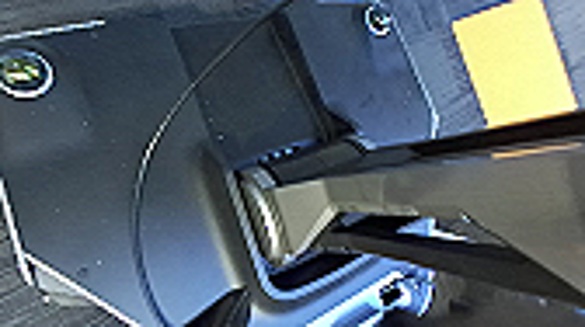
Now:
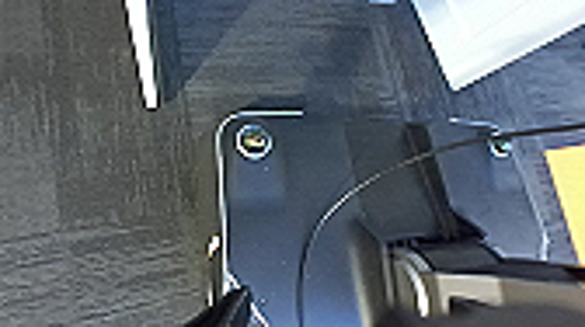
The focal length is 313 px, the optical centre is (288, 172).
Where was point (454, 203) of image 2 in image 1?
[328, 100]
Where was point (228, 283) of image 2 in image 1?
[26, 267]
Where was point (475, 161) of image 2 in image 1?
[351, 45]
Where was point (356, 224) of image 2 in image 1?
[202, 150]
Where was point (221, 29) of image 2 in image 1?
out of view
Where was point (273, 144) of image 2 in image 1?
[56, 73]
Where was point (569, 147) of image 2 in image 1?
[477, 14]
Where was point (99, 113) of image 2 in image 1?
out of view
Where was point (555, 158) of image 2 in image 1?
[461, 28]
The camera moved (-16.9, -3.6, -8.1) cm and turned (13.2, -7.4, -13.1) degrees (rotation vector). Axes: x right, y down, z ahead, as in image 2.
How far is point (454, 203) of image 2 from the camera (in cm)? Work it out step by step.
Same point in image 1: (328, 100)
Lens distortion: small
With the camera's turn undone = (328, 100) rotated by (-13.2, 7.4, 13.1) degrees = (376, 187)
Disparity in x = 376 - 454 = -78 px
Pixels from centre = 376 - 288 = 88 px
Depth = (focal length * move right - pixels from centre * move ahead) / disparity = (313 * (-16.9) - 88 * (-8.1)) / (-78) = (-5289.7 - (-712.8)) / (-78) = -4576.9 / (-78) = 58.7 cm
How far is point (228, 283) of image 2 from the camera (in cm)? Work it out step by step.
Same point in image 1: (26, 267)
Lens distortion: small
With the camera's turn undone = (26, 267) rotated by (-13.2, 7.4, 13.1) degrees = (51, 279)
Disparity in x = 51 - 228 = -177 px
Pixels from centre = 51 - 288 = -237 px
Depth = (focal length * move right - pixels from centre * move ahead) / disparity = (313 * (-16.9) - (-237) * (-8.1)) / (-177) = (-5289.7 - 1919.7) / (-177) = -7209.4 / (-177) = 40.7 cm
